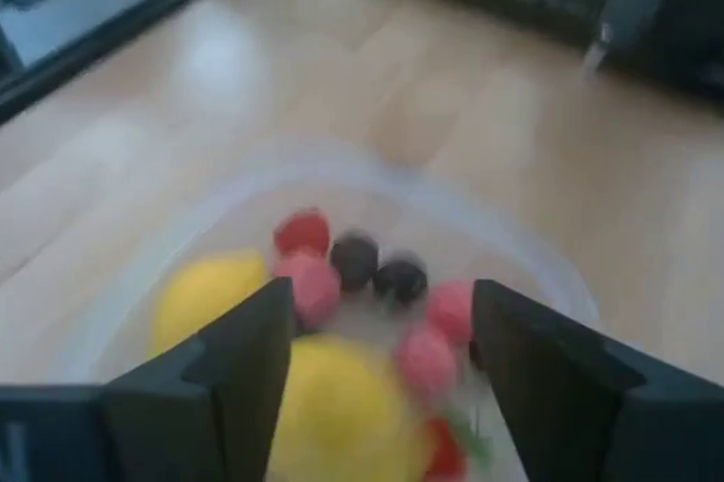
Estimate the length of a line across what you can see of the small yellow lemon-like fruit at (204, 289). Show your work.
Physical size ≈ 4.8 cm
Endpoints: (154, 323), (259, 254)
Size in the image = √((259 - 154)² + (323 - 254)²) = 126 px
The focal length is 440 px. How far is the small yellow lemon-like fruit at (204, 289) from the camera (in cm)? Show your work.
Distance = focal length · physical size / size in the image = 440 · 4.8 / 126 = 16.8 cm
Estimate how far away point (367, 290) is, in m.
0.212
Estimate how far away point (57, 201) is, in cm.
24.2
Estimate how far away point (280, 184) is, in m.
0.258
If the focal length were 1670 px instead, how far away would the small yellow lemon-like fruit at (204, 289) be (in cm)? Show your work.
Distance = focal length · physical size / size in the image = 1670 · 4.8 / 126 = 63.6 cm
